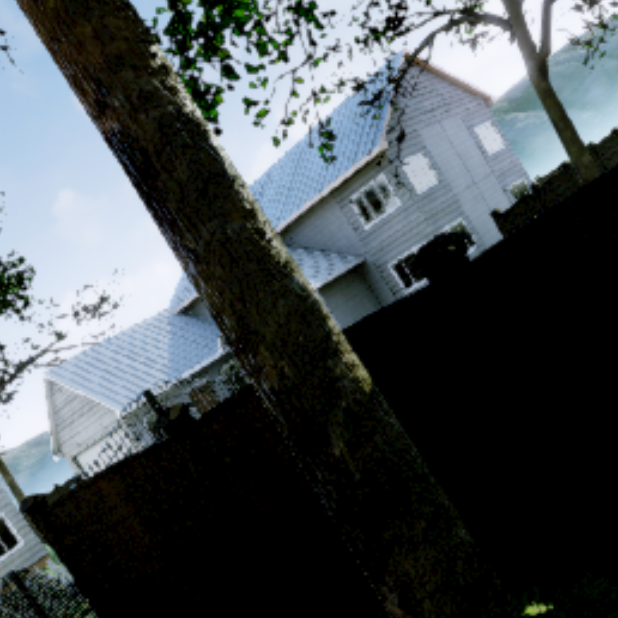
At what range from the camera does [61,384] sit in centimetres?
3274

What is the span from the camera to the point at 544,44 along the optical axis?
73.6 ft

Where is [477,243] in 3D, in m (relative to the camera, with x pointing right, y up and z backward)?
(6.87, 2.38, -31.64)

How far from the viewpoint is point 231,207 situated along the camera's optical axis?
3.58 metres

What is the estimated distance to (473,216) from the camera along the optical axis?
32247mm

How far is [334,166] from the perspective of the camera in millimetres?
31705

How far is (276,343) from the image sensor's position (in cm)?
349

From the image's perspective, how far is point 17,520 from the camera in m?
26.5

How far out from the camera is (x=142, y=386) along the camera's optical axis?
107 feet

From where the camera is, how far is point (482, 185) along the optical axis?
33.9 metres
